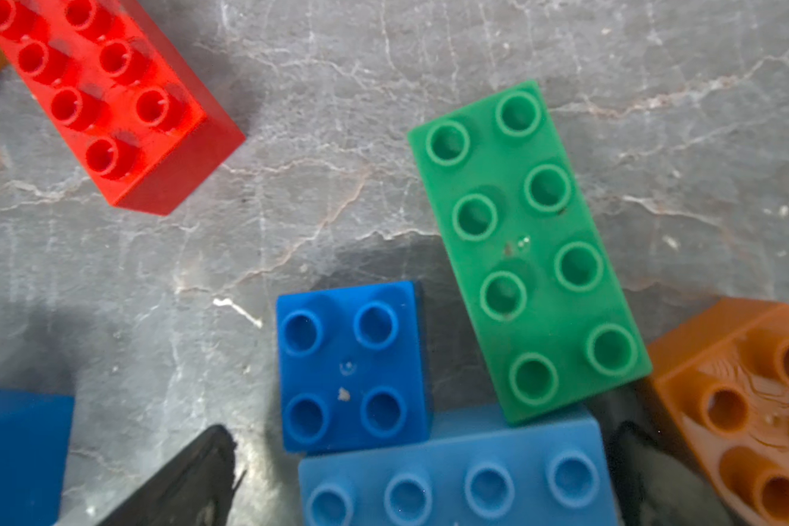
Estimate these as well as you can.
1. Does the hand's line of travel pass the blue square brick at pixel <352, 366> at a distance of 39 millimetres or less? (Y/N)
Y
2. Are the gripper fingertips closer than 30 millimetres to the light blue oblong lego brick at pixel <459, 497>? (Y/N)
Y
3. Depth to the blue square brick at pixel <352, 366>, please.
86 millimetres
